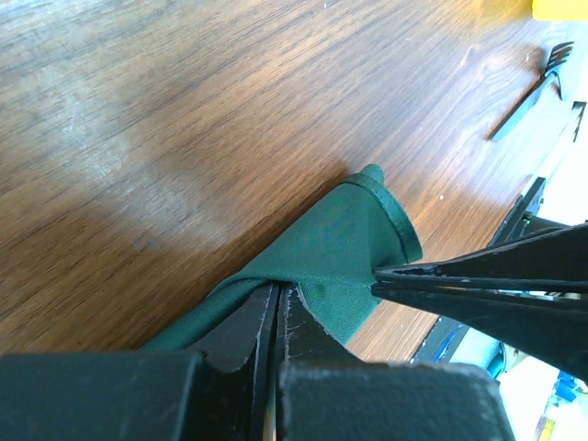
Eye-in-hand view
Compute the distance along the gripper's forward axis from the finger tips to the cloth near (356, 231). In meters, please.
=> 0.016 m from the fingertips.
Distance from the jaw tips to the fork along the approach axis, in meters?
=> About 0.282 m along the axis.
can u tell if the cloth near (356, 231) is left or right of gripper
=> Should be right.
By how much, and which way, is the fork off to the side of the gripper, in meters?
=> Roughly 0.272 m right.
